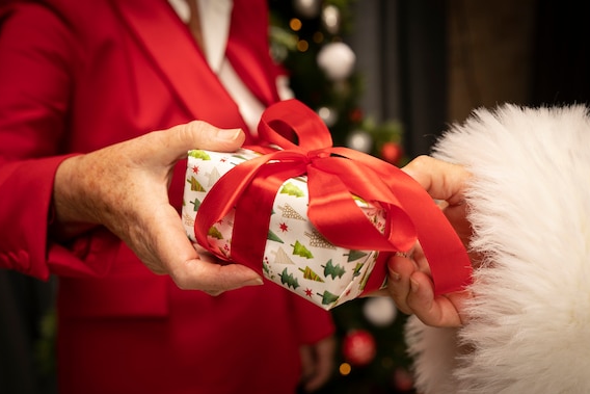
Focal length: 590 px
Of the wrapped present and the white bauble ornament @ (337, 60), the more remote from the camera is the white bauble ornament.
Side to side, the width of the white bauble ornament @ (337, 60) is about 2.7 inches.
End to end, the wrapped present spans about 8.3 inches.
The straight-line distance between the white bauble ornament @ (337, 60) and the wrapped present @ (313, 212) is 28.5 inches.
